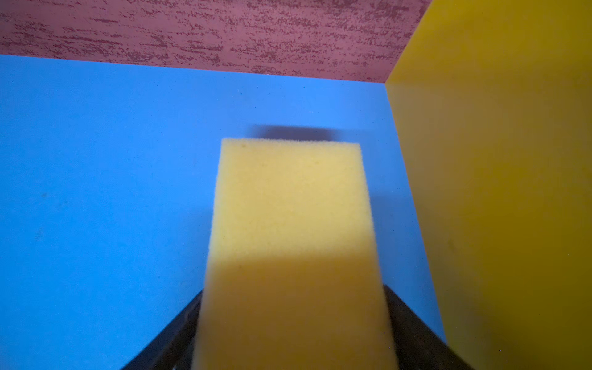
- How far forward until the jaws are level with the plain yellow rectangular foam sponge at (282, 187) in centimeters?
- approx. 1.8cm
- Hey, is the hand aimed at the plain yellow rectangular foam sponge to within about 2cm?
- no
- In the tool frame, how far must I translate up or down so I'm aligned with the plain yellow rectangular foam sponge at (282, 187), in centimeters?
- up by 4.5cm
